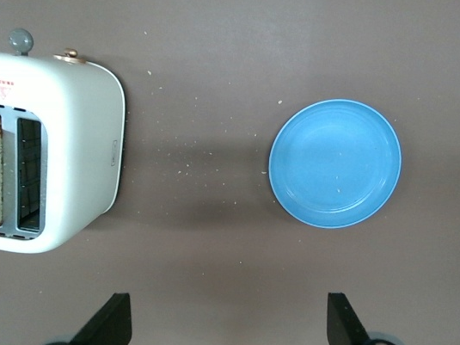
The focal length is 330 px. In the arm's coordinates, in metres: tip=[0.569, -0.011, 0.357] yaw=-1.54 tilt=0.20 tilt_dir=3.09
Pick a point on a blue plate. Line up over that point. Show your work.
Blue plate: at (335, 164)
Going straight down, the gripper lands at: (248, 147)
Offset right in the image ≈ 0.135 m
Offset up in the image ≈ -0.028 m
Image right, in the arm's axes = (cos(yaw), sin(yaw)) = (cos(-1.54), sin(-1.54)) = (0.031, -1.000)
Image up, in the arm's axes = (-sin(yaw), cos(yaw)) = (1.000, 0.031)
Move = offset right × image right + offset up × image up = 0.135 × (0.031, -1.000) + (-0.028) × (1.000, 0.031) = (-0.024, -0.136) m
New position = tip + move = (0.569, -0.011) + (-0.024, -0.136) = (0.545, -0.147) m
Length of the move = √((-0.024)² + (-0.136)²) = 0.138 m
Lined up before the move (within 0.02 m)? 0.138 ≥ 0.02, so no
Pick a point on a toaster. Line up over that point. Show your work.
Toaster: at (68, 154)
Going straight down, the gripper lands at: (248, 147)
Offset right in the image ≈ -0.190 m
Offset up in the image ≈ 0.029 m (measured in the arm's xy plane; from this camera angle, the point appears below the landing spot)
Image right, in the arm's axes = (cos(yaw), sin(yaw)) = (cos(-1.54), sin(-1.54)) = (0.031, -1.000)
Image up, in the arm's axes = (-sin(yaw), cos(yaw)) = (1.000, 0.031)
Move = offset right × image right + offset up × image up = -0.190 × (0.031, -1.000) + 0.029 × (1.000, 0.031) = (0.023, 0.191) m
New position = tip + move = (0.569, -0.011) + (0.023, 0.191) = (0.592, 0.180) m
Length of the move = √(0.023² + 0.191²) = 0.192 m
Lined up before the move (within 0.02 m)? 0.192 ≥ 0.02, so no
